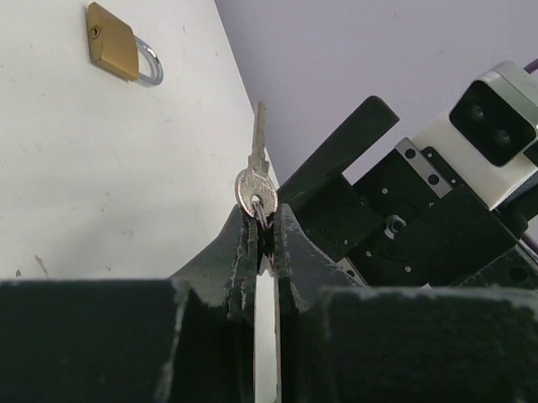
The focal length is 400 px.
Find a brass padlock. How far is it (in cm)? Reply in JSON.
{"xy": [115, 44], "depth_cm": 38.5}
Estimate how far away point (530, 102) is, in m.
0.188
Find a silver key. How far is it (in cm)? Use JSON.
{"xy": [253, 185], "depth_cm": 12.6}
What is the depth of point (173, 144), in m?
0.448
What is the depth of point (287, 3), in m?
0.737
